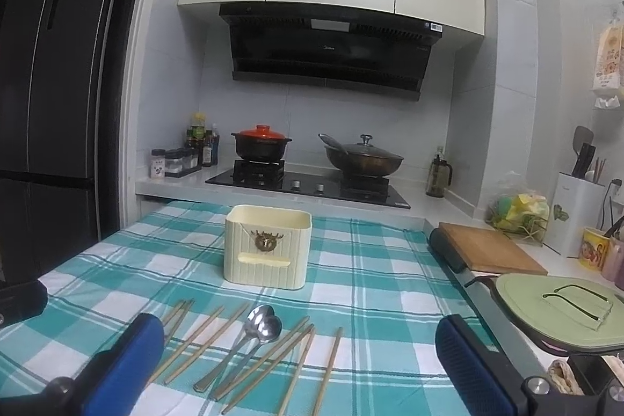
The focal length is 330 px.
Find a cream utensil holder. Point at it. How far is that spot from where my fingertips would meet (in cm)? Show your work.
Where the fingertips would meet: at (301, 308), depth: about 12.9 cm
Cream utensil holder: at (266, 242), depth: about 58.0 cm
Forward = object depth - fingertip depth = 58.0 - 12.9 = 45.1 cm
Right of the fingertips: about -5.7 cm
Down from the fingertips: about 0.8 cm
Distance = sqrt(forward^2 + right^2 + down^2) = sqrt(45.1^2 + (-5.7)^2 + 0.8^2) = 45.5 cm
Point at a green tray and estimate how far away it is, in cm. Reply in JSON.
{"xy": [552, 319], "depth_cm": 39.8}
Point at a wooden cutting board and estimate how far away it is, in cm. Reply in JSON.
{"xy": [484, 249], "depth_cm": 70.1}
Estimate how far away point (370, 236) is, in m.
0.946
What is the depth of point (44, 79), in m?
0.963
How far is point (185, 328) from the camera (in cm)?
45.2
